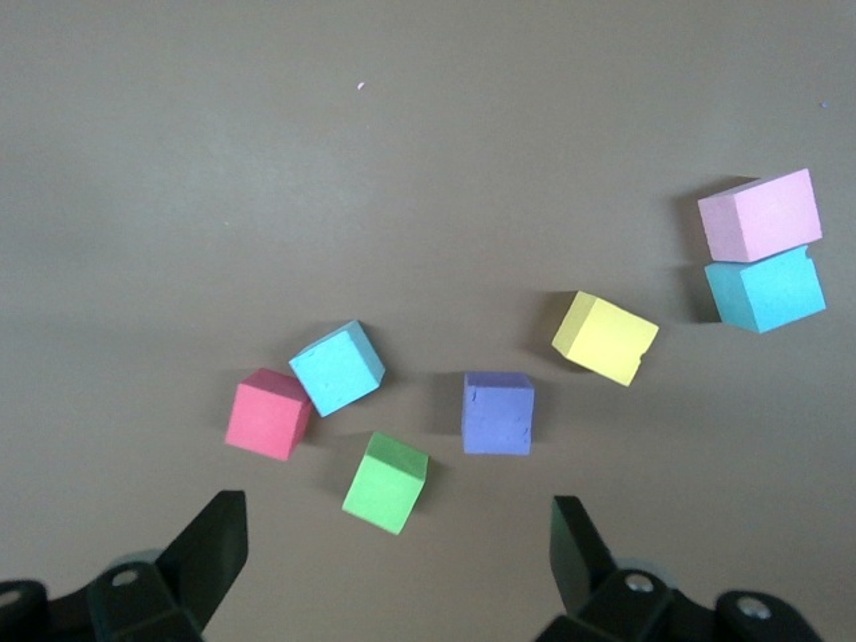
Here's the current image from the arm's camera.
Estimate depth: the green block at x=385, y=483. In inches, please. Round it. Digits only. 19
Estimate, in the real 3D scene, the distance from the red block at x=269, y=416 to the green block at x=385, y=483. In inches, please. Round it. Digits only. 5
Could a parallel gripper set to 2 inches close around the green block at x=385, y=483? No
